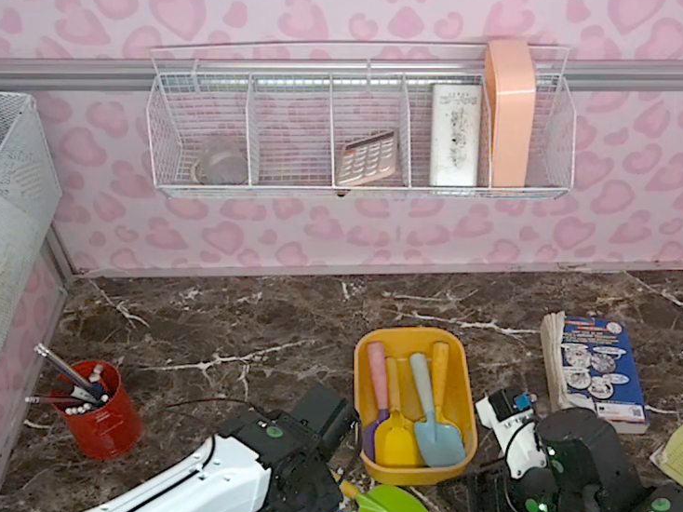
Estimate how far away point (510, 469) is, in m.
0.724
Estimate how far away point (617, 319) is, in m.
1.148
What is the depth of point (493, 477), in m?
0.715
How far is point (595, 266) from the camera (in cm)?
126.4
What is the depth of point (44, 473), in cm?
99.1
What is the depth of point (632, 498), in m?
0.642
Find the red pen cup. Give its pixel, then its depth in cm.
(89, 394), 97.1 cm
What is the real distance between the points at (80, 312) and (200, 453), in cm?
70.9
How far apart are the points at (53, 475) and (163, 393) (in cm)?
19.1
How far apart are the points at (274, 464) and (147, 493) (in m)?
0.114
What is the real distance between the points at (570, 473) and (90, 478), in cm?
67.3
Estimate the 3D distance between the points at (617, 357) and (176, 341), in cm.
70.3
